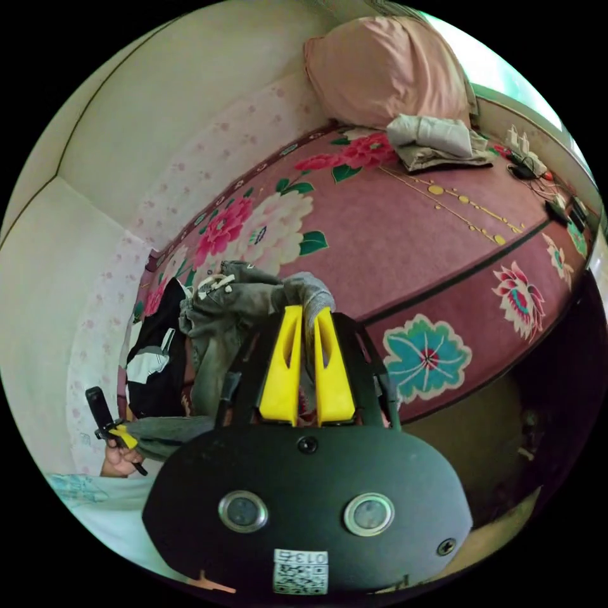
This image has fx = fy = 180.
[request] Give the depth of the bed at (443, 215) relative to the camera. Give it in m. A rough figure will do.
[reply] approximately 0.34 metres
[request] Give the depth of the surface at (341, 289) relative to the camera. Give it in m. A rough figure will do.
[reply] approximately 0.40 metres
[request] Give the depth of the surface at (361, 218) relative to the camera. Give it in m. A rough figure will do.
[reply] approximately 0.47 metres
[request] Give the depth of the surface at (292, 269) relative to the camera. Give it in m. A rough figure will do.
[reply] approximately 0.51 metres
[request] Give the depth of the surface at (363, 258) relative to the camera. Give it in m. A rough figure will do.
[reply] approximately 0.41 metres
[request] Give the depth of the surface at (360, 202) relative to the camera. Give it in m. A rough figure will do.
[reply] approximately 0.50 metres
